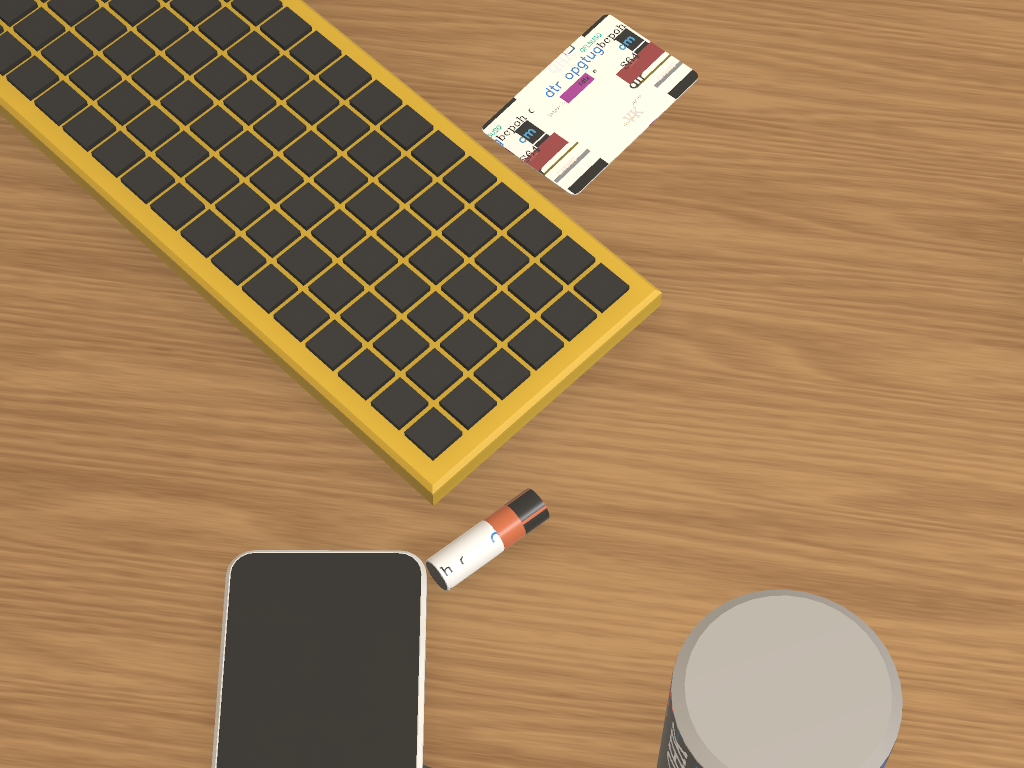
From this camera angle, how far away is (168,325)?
89.2 centimetres

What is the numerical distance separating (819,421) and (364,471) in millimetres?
182

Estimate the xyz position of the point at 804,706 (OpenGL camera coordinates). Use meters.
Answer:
(0.093, -0.102, -0.692)

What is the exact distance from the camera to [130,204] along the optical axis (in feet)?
2.970

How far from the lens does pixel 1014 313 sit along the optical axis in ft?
2.938

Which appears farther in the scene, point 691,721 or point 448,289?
point 448,289

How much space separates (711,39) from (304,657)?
13.47 inches

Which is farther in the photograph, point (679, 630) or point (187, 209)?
point (187, 209)

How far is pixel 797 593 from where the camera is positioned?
28.10 inches

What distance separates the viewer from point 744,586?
83.4 centimetres

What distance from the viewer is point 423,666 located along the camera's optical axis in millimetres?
809

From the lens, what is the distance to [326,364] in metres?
0.865

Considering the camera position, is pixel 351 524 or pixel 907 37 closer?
pixel 351 524

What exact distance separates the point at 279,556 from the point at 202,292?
126 mm

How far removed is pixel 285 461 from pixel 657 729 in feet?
0.596

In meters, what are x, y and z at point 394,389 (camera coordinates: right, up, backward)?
(-0.046, -0.002, -0.857)

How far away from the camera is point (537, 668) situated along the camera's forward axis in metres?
0.817
